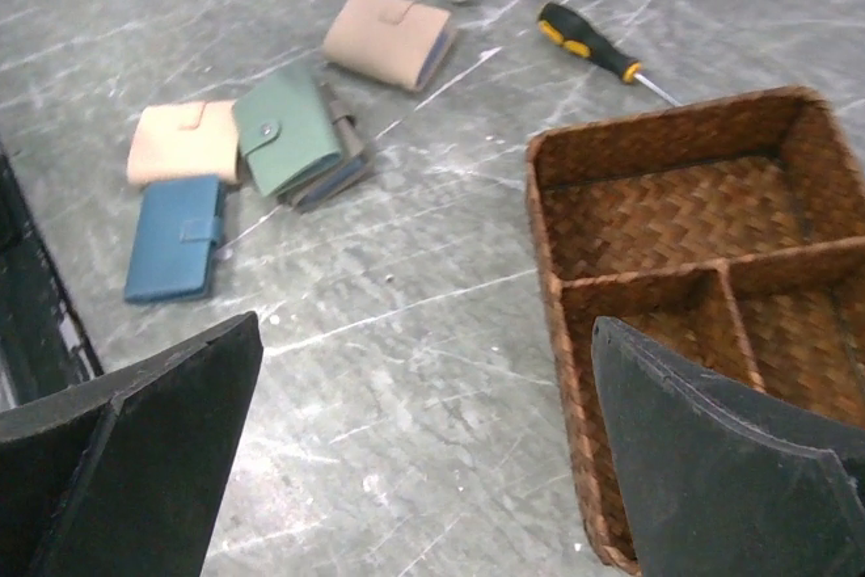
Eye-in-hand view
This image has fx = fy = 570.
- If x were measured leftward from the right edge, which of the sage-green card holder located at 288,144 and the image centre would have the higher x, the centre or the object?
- the object
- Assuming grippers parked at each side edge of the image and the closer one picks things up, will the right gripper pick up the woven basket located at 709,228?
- yes
